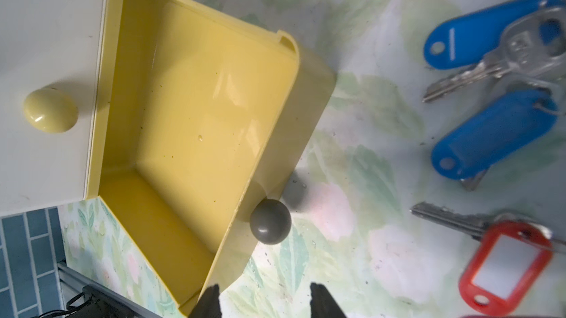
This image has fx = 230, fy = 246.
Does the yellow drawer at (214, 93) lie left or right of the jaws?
left
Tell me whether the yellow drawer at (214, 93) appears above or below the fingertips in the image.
above
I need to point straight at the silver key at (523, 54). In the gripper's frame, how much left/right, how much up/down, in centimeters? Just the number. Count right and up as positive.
(11.7, 8.3)
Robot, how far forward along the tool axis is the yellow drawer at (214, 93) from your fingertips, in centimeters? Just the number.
15.2
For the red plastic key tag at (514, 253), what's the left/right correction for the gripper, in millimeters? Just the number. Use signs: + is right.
123
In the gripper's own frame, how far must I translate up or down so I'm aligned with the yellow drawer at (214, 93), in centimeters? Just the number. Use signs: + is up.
4.9
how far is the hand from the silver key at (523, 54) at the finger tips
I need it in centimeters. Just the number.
15.2
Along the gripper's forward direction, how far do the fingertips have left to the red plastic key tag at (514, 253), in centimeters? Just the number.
1.9
